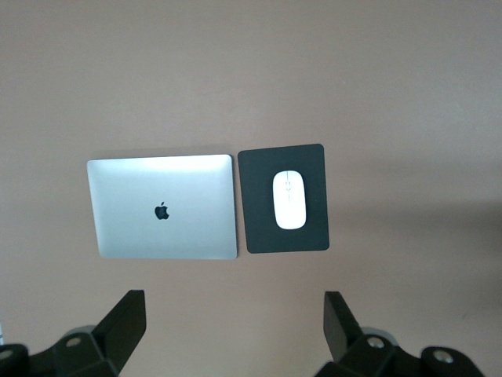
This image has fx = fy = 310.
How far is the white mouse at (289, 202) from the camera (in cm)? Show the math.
True size ≈ 11.2 cm
Opposite edges: (287, 170), (291, 228)
Apparent size = √((291 − 287)² + (228 − 170)²) = 58 px
Depth = focal length × true size / apparent size = 310 × 11.2 / 58 = 59.9 cm
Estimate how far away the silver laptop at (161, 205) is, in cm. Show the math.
True size ≈ 21.0 cm
Opposite edges: (159, 157), (164, 257)
Apparent size = √((164 − 159)² + (257 − 157)²) = 100 px
Depth = focal length × true size / apparent size = 310 × 21.0 / 100 = 65.1 cm
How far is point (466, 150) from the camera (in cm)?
53.9
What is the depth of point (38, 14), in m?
0.590
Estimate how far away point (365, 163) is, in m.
0.564
